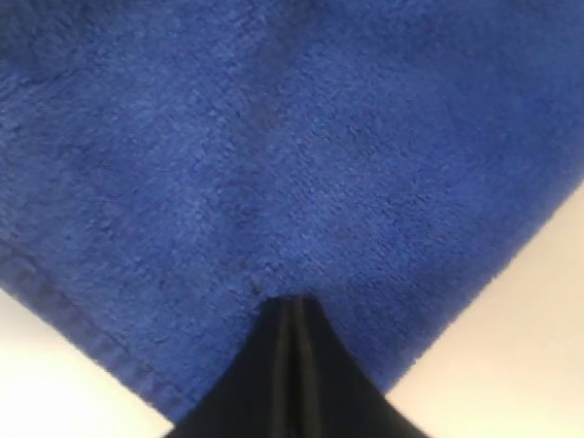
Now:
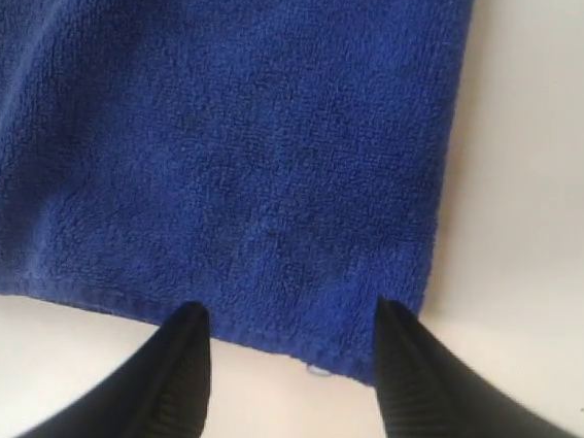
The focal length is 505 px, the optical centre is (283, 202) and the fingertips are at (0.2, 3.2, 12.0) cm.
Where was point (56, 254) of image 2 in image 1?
out of view
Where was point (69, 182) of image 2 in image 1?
[33, 61]
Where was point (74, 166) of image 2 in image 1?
[59, 46]
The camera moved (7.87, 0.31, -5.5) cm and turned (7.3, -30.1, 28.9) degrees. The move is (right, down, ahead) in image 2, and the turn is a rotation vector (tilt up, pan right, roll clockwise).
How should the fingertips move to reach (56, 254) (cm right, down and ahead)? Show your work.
In image 1: out of view, so can't triangulate
Depth by eye: about 17.9 cm
Right of the camera = (x - centre x) * depth / focal length = (56 - 283) * 17.9 / 505 = -8.0 cm
Down from the camera = (y - centre y) * depth / focal length = (254 - 202) * 17.9 / 505 = 1.8 cm
Offset = (right, down, depth) - fingertips = (-8.0, 1.8, 17.9) - (0.2, 3.2, 12.0) = (-8.2, -1.4, 5.9) cm
Is that point where the fingertips would close? no
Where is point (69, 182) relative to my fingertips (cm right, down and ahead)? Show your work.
In image 1: (33, 61)
Lens distortion: small
With the camera's turn undone = (33, 61) rotated by (-7.3, 30.1, -28.9) degrees = (292, 198)
Shift in x = 292 - 69 = 223 px
Pixels from centre = 292 - 283 = 9 px
Depth = (focal length * move right - pixels from centre * move ahead) / shift = (505 * 7.87 - 9 * (-5.5)) / 223 = (3974.35 - (-49.5)) / 223 = 4023.85 / 223 = 18.0 cm
Right of the camera = (x - centre x) * depth / focal length = (69 - 283) * 18.0 / 505 = -7.6 cm
Down from the camera = (y - centre y) * depth / focal length = (182 - 202) * 18.0 / 505 = -0.7 cm
Offset = (right, down, depth) - fingertips = (-7.6, -0.7, 18.0) - (0.2, 3.2, 12.0) = (-7.8, -3.9, 6.0) cm
Is that point where the fingertips would close? no
